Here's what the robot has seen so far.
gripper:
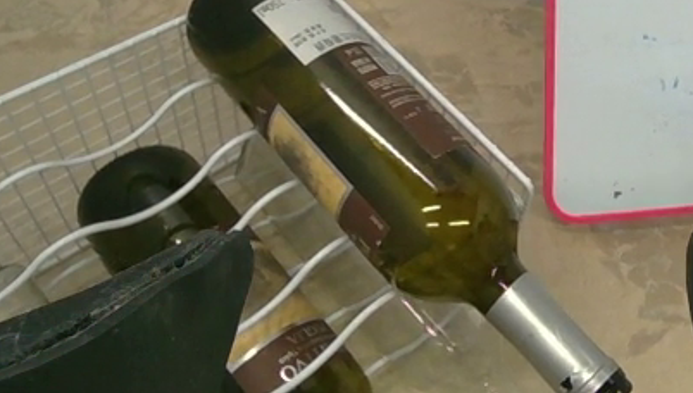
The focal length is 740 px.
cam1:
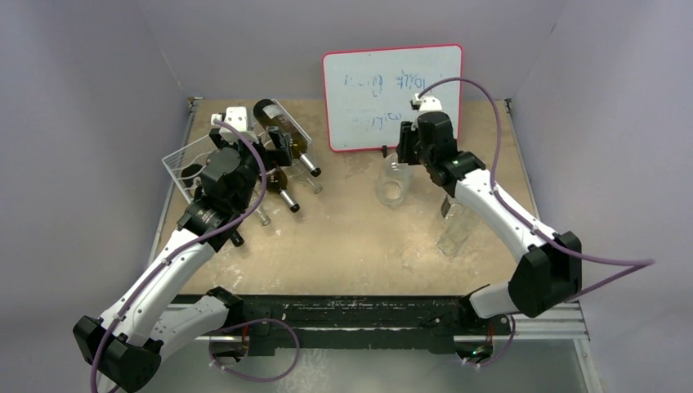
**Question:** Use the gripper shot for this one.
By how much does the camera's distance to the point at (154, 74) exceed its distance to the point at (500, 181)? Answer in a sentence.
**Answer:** The point at (154, 74) is 23.1 centimetres farther back.

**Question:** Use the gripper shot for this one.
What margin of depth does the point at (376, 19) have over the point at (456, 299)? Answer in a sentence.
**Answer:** The gap is 28.9 centimetres.

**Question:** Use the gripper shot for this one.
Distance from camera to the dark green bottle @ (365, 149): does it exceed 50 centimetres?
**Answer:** No

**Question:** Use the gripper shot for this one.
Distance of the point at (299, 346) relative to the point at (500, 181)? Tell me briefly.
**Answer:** About 13.3 centimetres apart.

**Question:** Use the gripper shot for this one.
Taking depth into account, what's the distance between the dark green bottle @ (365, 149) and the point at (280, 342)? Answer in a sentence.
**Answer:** It's about 11.4 centimetres.

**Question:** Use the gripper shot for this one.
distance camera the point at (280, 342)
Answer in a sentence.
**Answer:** I'd estimate 39.7 centimetres.

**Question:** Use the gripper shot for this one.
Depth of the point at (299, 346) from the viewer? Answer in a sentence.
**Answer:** It's 39.7 centimetres away.

